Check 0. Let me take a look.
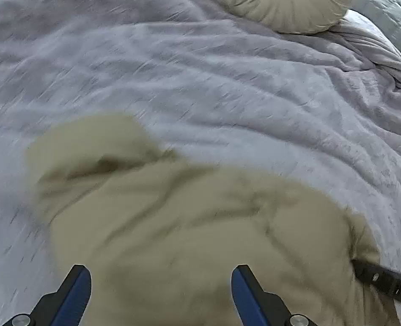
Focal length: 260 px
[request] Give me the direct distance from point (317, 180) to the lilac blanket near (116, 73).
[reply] 314 millimetres
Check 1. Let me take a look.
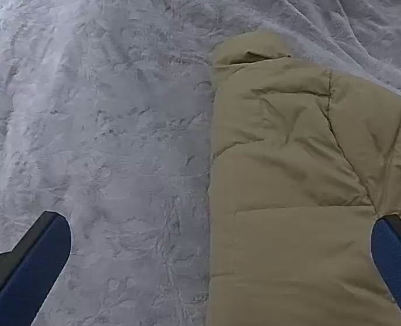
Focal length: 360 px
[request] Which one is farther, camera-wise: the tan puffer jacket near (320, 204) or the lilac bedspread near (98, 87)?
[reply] The lilac bedspread
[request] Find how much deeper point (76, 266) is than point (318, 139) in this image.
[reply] 70 millimetres
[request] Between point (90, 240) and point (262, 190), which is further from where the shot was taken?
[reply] Point (90, 240)
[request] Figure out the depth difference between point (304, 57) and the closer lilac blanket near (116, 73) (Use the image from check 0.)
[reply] 163 millimetres
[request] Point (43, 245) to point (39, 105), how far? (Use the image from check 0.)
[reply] 191 millimetres
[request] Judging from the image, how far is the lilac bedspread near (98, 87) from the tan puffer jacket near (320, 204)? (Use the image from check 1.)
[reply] 343 millimetres
